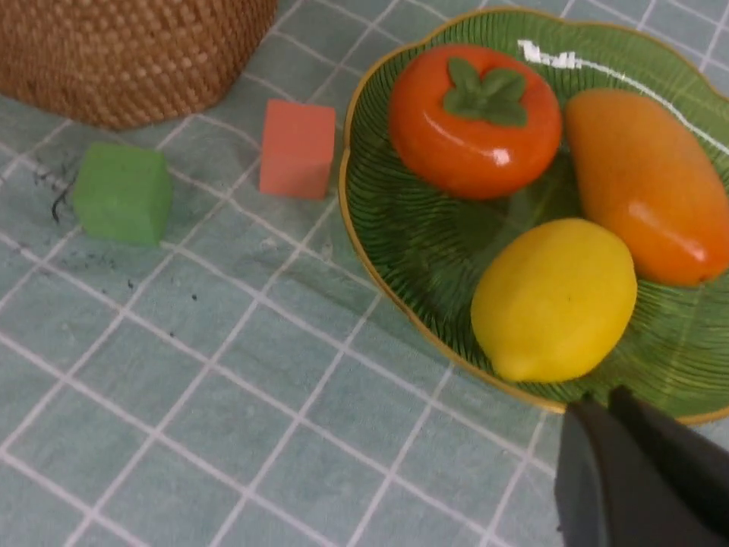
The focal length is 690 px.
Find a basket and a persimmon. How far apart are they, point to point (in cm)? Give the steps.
Basket: pixel (121, 63), depth ≈ 33.2 cm
Persimmon: pixel (475, 111), depth ≈ 33.3 cm
Offset in the image plane ≈ 17.2 cm
Depth offset = 33.3 - 33.2 = 0.1 cm
Distance = sqrt(offset in the image plane^2 + depth offset^2) = sqrt(17.2^2 + 0.1^2) = 17.2 cm
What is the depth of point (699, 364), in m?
0.33
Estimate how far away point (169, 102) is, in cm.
36.7
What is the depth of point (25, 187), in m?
0.35
